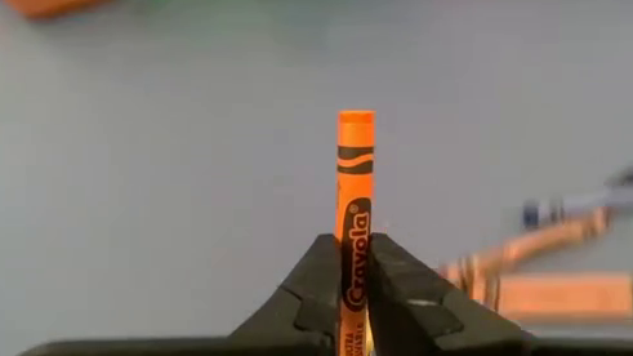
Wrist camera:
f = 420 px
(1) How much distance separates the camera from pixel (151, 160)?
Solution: approximately 0.242m
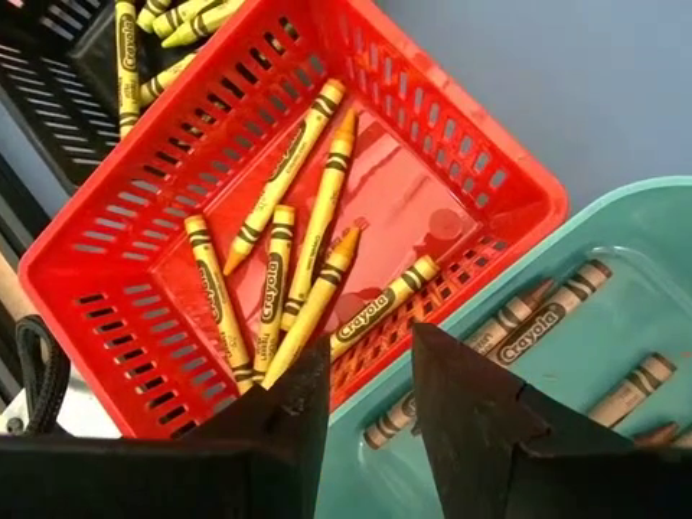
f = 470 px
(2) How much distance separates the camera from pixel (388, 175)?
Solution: approximately 0.187m
